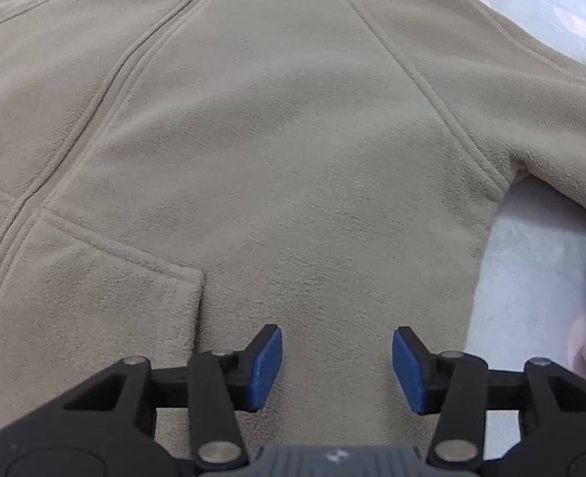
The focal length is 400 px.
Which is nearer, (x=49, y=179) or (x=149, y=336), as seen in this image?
(x=149, y=336)

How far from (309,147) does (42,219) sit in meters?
0.168

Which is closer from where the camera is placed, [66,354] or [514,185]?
[66,354]

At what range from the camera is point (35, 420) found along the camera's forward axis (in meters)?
0.059

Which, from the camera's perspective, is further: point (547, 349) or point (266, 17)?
point (266, 17)

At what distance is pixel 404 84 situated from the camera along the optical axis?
0.252m

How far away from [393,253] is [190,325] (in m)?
0.109

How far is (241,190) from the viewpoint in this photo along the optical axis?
0.221 m

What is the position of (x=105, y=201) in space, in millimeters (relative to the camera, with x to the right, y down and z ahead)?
(-111, -21, 218)

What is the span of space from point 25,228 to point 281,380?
176 millimetres

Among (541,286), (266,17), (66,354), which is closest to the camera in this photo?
(66,354)

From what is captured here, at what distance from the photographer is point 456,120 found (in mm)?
235

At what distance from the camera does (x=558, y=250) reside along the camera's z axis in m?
0.231

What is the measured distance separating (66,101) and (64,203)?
3.43 inches

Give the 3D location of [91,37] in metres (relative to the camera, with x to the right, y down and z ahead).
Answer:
(-0.172, -0.163, 0.276)

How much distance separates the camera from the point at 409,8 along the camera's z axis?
0.297m

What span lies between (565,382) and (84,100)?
304 mm

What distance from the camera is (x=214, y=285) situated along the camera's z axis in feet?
0.649

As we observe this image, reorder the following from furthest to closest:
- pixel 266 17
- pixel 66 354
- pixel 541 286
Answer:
1. pixel 266 17
2. pixel 541 286
3. pixel 66 354

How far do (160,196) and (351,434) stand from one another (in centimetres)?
16.0

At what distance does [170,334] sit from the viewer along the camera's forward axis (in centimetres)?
18.4

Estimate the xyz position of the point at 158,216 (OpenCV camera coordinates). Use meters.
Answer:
(-0.074, -0.012, 0.214)

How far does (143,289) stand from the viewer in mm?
196
